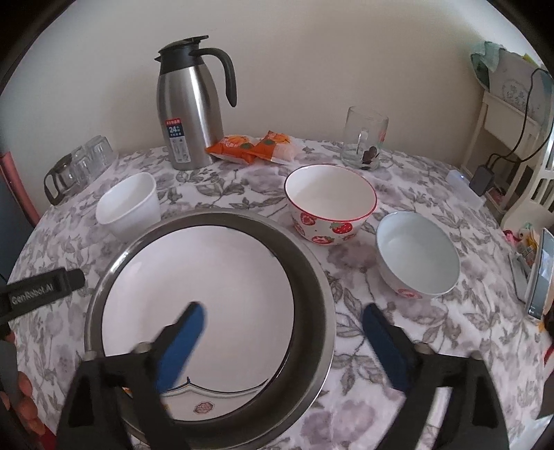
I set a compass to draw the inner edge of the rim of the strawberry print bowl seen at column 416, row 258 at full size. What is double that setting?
107 mm.
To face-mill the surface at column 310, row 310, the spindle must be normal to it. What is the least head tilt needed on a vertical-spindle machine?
12 deg.
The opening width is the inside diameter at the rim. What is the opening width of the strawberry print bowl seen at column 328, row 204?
109 mm.
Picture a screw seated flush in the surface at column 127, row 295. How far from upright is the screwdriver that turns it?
45 deg.
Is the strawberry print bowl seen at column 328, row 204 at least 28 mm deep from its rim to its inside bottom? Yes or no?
Yes.
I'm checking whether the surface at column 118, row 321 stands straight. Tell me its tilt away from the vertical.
44 deg.
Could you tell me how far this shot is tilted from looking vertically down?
44 deg.
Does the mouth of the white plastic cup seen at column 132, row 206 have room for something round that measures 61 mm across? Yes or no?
Yes.
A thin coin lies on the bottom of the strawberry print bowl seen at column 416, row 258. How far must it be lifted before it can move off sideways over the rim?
39 mm.
